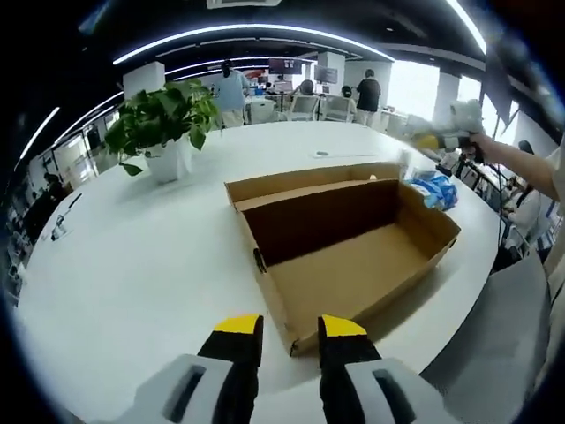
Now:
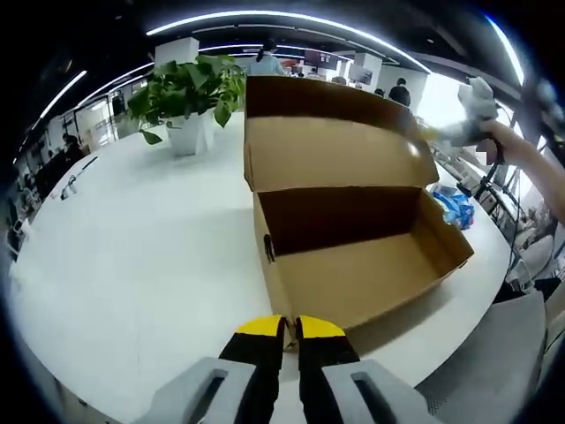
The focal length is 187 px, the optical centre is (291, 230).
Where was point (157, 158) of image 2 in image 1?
[140, 188]
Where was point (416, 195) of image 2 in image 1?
[394, 187]
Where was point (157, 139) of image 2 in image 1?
[138, 169]
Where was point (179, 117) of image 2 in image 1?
[156, 145]
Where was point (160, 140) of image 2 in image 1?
[140, 170]
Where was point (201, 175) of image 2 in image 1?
[185, 199]
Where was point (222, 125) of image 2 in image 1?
[199, 148]
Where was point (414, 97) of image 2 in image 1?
[383, 87]
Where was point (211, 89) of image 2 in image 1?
[183, 113]
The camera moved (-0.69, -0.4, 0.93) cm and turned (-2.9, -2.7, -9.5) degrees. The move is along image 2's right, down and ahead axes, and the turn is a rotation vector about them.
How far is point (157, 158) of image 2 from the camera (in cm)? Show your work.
In image 1: (140, 188)
Lens distortion: too large to triangulate
Depth: about 43.3 cm
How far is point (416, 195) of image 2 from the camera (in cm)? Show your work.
In image 1: (394, 187)
Lens distortion: too large to triangulate
Depth: about 27.1 cm
